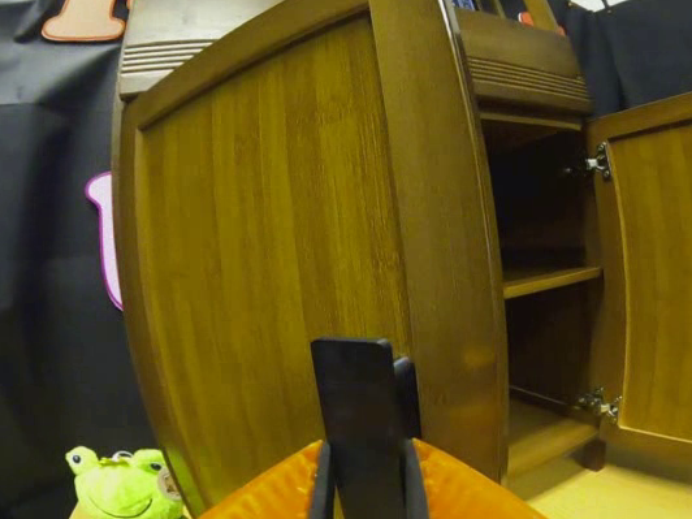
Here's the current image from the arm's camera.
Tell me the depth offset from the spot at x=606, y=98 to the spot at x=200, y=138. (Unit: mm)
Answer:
-770
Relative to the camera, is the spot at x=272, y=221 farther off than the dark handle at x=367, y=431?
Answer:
Yes.
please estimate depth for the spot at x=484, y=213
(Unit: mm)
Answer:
138
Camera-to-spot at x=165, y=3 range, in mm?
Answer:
282
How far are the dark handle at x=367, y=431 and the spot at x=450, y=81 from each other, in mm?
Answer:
141
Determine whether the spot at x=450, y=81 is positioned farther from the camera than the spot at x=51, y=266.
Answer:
No.
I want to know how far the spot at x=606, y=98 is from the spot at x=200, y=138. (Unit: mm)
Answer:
1249
